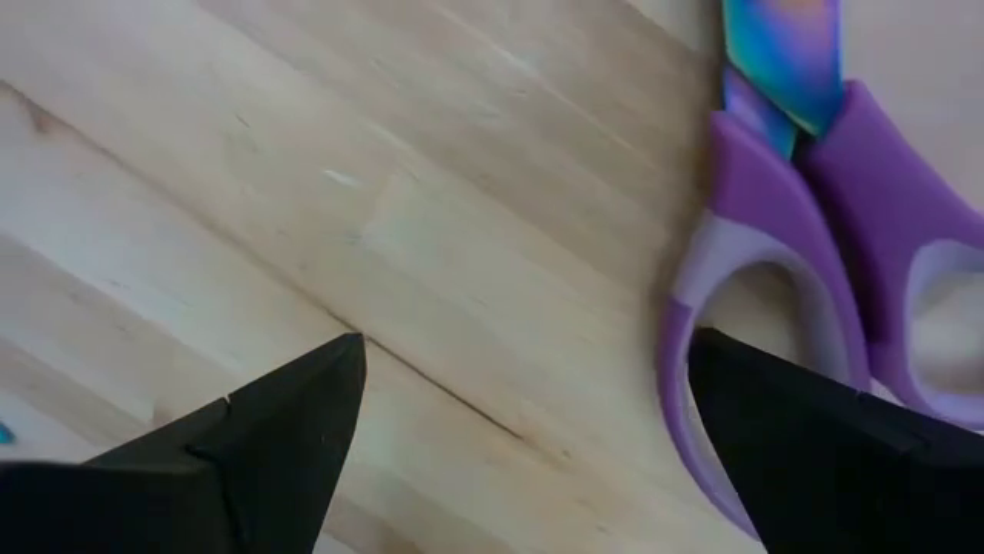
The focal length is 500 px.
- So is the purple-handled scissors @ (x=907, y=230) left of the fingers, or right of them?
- right
